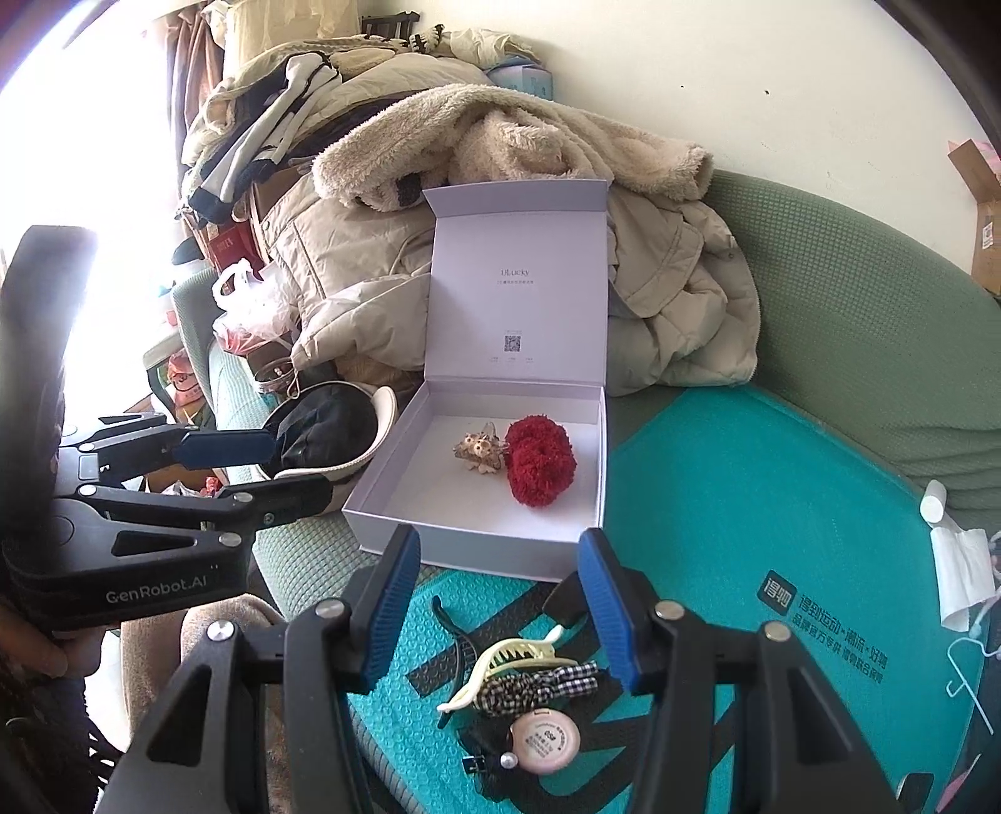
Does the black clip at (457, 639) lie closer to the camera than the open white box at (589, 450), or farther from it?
closer
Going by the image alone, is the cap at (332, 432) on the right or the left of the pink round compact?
left
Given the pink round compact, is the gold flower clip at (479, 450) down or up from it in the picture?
up
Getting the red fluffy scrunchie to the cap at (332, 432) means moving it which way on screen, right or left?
left
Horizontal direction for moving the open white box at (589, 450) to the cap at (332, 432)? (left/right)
left
